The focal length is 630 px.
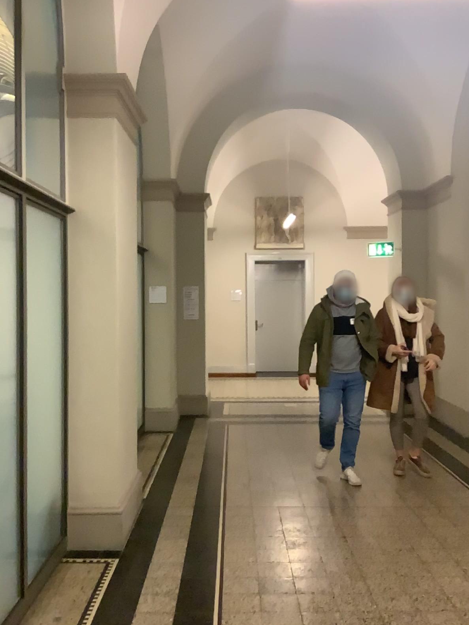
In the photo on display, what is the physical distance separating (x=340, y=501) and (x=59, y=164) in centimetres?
321

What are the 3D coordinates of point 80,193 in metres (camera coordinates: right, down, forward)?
(-1.01, -0.78, 4.09)

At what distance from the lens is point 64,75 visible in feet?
13.2

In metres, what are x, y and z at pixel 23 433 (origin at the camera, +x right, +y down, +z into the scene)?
(-1.05, 0.60, 3.16)

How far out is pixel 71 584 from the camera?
139 inches

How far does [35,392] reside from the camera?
12.0 feet

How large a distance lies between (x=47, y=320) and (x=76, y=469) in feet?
3.29

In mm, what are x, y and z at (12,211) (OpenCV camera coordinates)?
(-1058, -480, 2979)

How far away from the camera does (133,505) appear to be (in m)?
4.49

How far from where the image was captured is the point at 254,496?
16.5 feet

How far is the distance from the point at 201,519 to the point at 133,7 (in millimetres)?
3722

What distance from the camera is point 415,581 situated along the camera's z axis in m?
3.56

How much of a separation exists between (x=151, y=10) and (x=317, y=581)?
162 inches

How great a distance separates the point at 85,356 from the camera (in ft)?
13.5

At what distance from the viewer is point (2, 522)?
2955 millimetres

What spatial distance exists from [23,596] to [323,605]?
1.56m

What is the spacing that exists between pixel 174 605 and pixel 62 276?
2.10 metres

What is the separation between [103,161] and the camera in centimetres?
405
